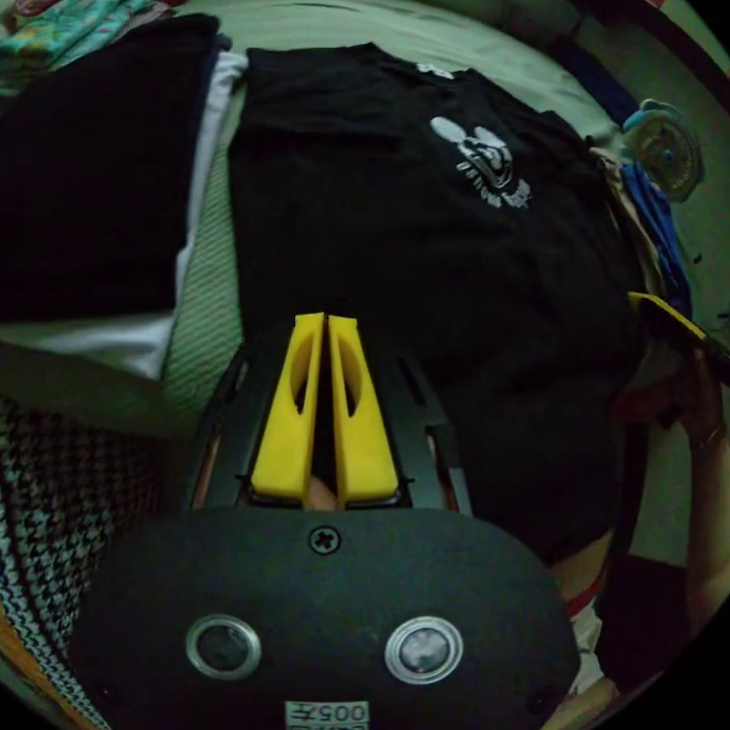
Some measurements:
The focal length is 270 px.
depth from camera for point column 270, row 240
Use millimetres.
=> It's 232 mm away.
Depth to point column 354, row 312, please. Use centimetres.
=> 25.0 cm from the camera.
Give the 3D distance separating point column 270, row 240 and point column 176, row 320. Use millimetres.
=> That's roughly 120 mm.
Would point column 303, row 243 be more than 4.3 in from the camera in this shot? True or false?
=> true
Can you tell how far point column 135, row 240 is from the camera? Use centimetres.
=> 16.4 cm from the camera.
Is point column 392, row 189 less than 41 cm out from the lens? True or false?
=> true
